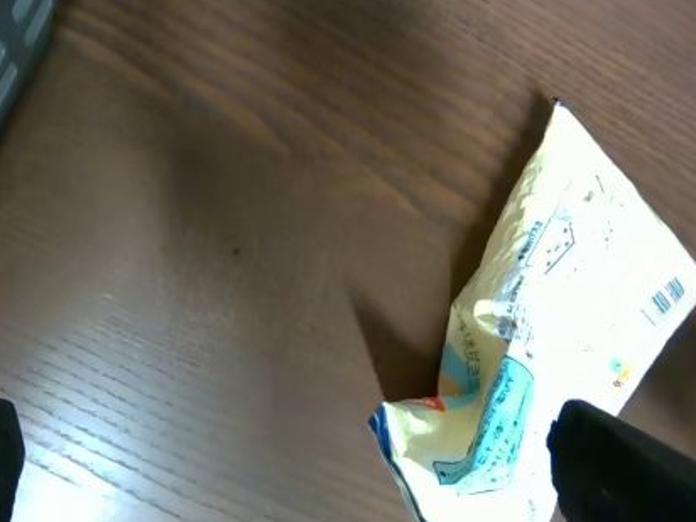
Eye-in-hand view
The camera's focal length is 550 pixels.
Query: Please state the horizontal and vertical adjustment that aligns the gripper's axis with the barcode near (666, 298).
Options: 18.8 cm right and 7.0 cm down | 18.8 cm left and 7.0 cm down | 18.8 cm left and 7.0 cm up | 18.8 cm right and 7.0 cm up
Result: 18.8 cm right and 7.0 cm down
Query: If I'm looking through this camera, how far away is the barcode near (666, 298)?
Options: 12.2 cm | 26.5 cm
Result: 26.5 cm
